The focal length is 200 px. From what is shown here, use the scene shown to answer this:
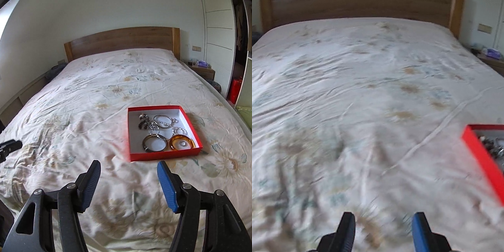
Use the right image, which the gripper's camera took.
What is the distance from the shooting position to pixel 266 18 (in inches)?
59.39

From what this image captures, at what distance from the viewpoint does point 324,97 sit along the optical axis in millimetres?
569

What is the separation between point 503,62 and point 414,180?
194.5cm

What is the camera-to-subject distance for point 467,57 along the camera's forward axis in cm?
113.0

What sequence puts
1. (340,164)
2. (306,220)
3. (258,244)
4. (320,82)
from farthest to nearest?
(320,82) → (340,164) → (306,220) → (258,244)

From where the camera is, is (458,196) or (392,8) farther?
(392,8)

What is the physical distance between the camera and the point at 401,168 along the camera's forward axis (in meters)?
0.374

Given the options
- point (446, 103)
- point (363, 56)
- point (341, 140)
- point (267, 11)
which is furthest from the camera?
point (267, 11)

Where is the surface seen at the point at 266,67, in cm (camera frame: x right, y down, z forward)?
(-55.6, -32.1, 89.2)

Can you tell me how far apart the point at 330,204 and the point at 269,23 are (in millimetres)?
1918

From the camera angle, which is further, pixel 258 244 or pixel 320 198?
pixel 320 198

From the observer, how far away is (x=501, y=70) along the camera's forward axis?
166.4 centimetres

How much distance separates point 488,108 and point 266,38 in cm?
154.2

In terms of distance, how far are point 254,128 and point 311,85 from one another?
0.235 m

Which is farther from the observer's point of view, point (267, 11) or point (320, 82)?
point (267, 11)

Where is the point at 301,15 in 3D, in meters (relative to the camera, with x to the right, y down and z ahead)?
(-0.682, -1.035, 1.558)

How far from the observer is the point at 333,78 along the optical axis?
2.210 ft

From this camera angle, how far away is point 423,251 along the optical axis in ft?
0.250

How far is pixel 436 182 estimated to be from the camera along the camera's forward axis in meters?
0.342

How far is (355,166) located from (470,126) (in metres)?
0.271

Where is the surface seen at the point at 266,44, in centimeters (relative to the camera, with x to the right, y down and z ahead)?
(-80.9, -64.2, 125.3)

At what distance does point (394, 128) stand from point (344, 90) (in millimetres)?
222

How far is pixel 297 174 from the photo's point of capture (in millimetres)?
340
